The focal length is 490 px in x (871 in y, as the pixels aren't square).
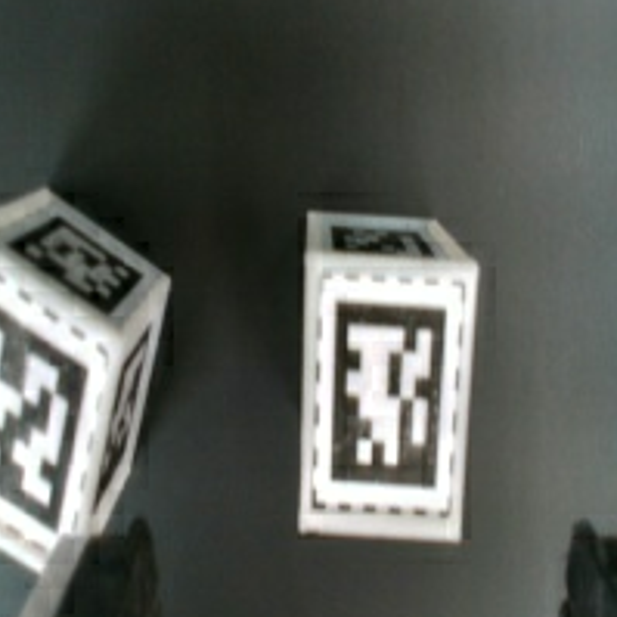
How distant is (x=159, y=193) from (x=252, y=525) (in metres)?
0.052

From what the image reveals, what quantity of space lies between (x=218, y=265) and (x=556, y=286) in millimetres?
81

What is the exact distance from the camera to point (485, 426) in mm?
122

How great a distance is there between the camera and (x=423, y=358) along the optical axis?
0.280 ft

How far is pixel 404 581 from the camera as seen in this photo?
0.420ft

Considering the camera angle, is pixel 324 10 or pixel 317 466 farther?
pixel 324 10

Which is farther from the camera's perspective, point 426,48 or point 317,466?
point 426,48

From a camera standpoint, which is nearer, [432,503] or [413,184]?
[432,503]

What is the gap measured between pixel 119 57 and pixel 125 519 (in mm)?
63

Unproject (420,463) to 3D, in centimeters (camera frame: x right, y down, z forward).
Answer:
(2.0, 1.6, 8.8)

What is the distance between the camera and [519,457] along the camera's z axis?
0.403ft

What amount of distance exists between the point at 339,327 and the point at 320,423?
0.011m

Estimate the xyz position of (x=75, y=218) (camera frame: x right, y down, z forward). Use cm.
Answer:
(-5.2, -1.1, 11.2)

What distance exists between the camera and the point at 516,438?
0.122 m

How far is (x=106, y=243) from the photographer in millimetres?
112

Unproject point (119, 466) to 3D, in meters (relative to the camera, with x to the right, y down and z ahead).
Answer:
(-0.041, 0.019, 0.109)

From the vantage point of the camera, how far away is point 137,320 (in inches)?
3.90

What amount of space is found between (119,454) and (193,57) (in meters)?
0.051

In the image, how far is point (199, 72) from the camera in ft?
0.363

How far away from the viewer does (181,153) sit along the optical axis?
0.113 metres
